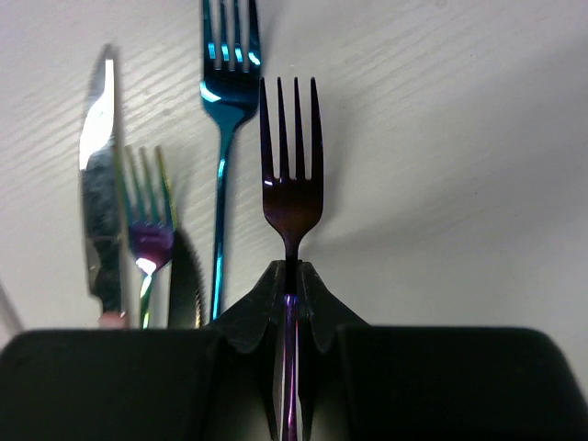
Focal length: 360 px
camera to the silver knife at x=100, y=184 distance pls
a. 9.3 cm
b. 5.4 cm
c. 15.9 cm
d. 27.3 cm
c
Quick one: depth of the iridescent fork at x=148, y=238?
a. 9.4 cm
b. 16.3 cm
b
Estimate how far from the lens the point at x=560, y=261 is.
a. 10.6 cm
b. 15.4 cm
b
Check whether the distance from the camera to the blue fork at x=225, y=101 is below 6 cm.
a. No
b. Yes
a
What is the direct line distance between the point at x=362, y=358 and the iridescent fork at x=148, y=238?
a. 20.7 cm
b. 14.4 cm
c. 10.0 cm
b
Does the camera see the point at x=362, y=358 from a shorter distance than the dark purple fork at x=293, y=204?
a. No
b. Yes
b
